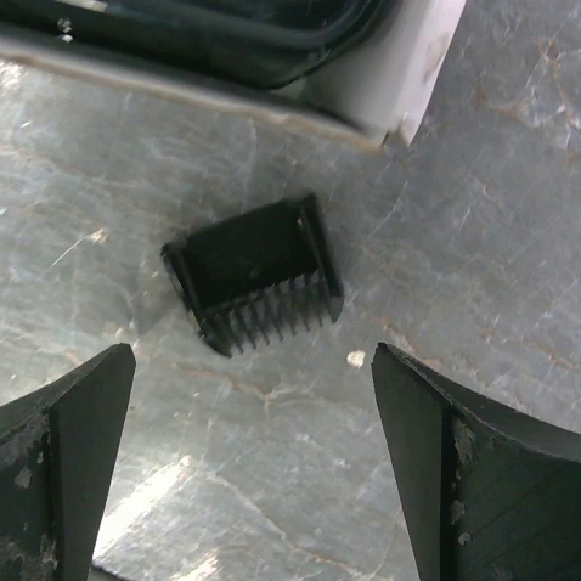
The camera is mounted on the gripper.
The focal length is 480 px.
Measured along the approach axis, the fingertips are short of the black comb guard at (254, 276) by 0.7 inches.
